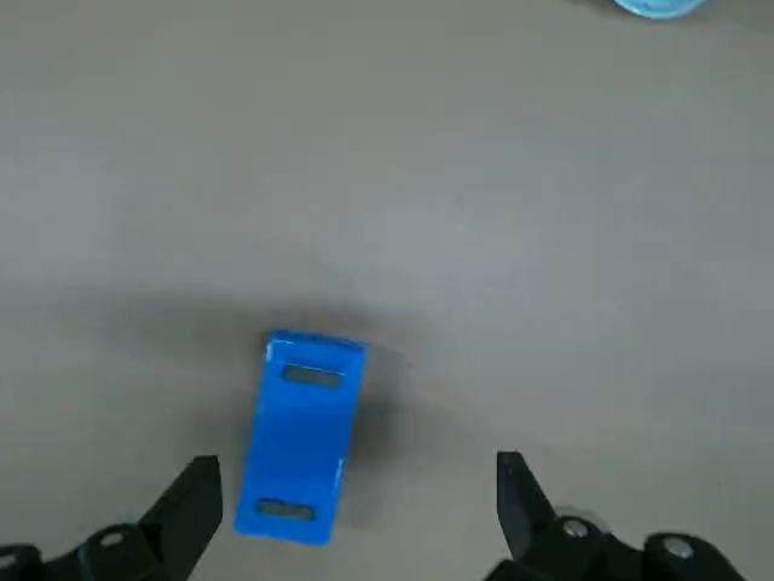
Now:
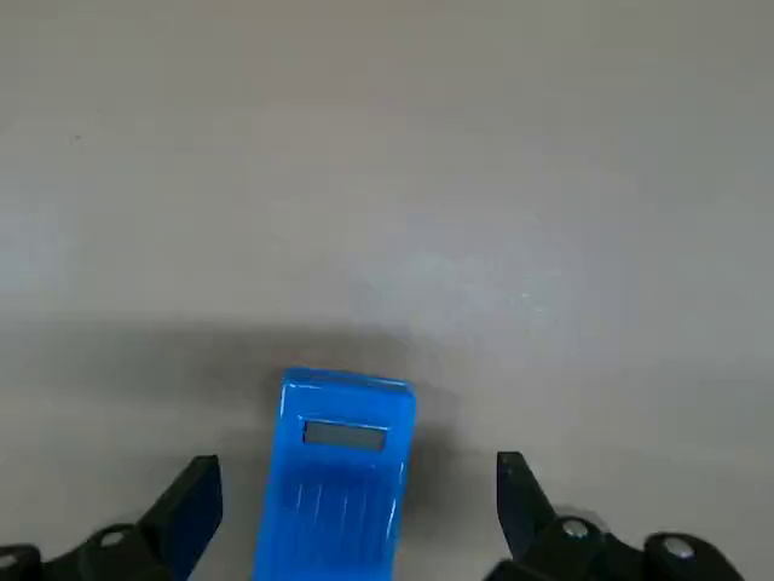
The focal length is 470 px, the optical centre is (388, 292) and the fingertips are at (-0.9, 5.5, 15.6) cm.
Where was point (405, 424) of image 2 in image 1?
[356, 372]
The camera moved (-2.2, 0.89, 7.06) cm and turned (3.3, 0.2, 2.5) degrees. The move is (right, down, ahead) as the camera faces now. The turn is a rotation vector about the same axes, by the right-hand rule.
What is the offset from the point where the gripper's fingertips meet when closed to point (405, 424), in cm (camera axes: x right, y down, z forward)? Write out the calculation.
Match in image 1: (356, 372)
Lens distortion: small
Without the rotation = (356, 372) rotated by (-3.3, -0.2, -2.5) degrees = (358, 402)
Disparity in x = 358 - 405 = -47 px
Pixels from centre = 358 - 388 = -30 px
Depth = (focal length * move right - pixels from centre * move ahead) / disparity = (470 * (-2.2) - (-30) * 7.06) / (-47) = (-1034 - (-211.8)) / (-47) = -822.2 / (-47) = 17.5 cm
Right of the camera = (x - centre x) * depth / focal length = (405 - 388) * 17.5 / 470 = 0.6 cm
Down from the camera = (y - centre y) * depth / focal length = (424 - 292) * 17.5 / 470 = 4.9 cm
Offset = (right, down, depth) - fingertips = (0.6, 4.9, 17.5) - (-0.9, 5.5, 15.6) = (1.5, -0.6, 1.9) cm
Between the fingers? no
